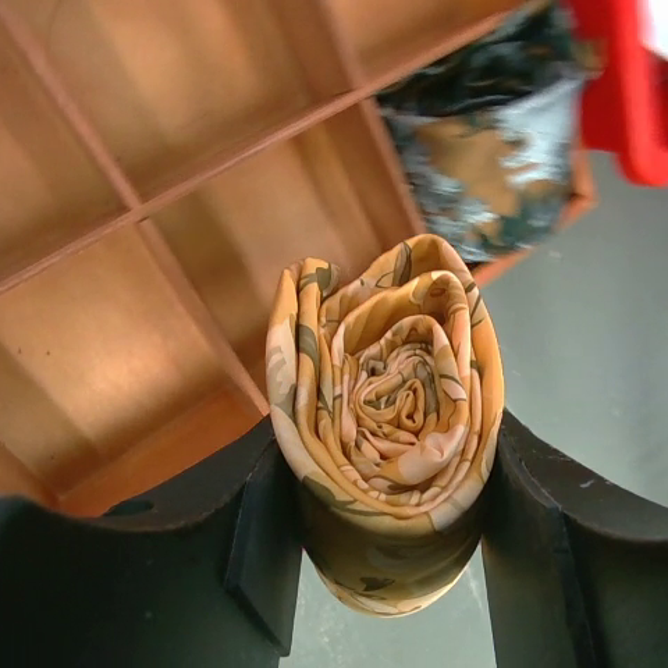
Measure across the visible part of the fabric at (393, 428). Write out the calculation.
Physical size: about 4.4 cm
Edges: (283, 452), (502, 406)
Size in pixels = sqrt((502 - 283)^2 + (452 - 406)^2) = 224 px
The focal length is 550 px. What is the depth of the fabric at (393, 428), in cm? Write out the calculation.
Distance from the camera = focal length * physical size / size in pixels = 550 * 4.4 / 224 = 10.8 cm
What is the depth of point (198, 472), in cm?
9.1
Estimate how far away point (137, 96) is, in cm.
18.9
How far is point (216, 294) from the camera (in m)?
0.220
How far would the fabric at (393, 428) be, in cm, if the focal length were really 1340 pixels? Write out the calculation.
Distance from the camera = focal length * physical size / size in pixels = 1340 * 4.4 / 224 = 26.3 cm
